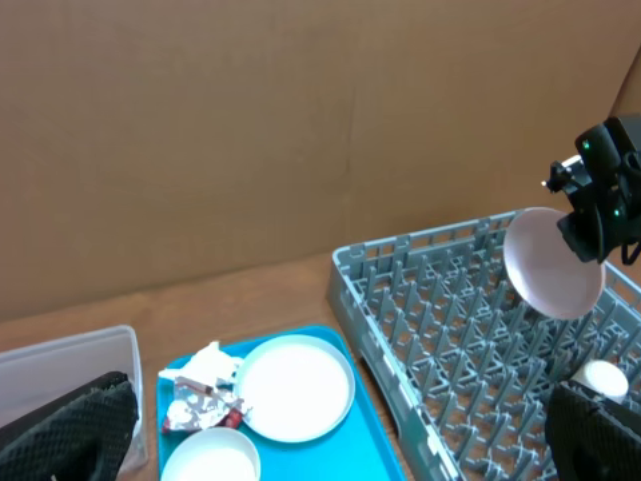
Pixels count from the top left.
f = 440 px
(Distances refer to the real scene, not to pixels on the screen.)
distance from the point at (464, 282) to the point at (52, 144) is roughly 73.1 cm
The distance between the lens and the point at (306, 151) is 78.1 cm.
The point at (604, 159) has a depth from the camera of 46.4 cm.
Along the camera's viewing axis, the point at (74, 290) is 80.7 cm out.
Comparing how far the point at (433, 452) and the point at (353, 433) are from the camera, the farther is the point at (353, 433).
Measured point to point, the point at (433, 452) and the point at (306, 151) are 51.8 cm apart.
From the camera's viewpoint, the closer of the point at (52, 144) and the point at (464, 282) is the point at (52, 144).
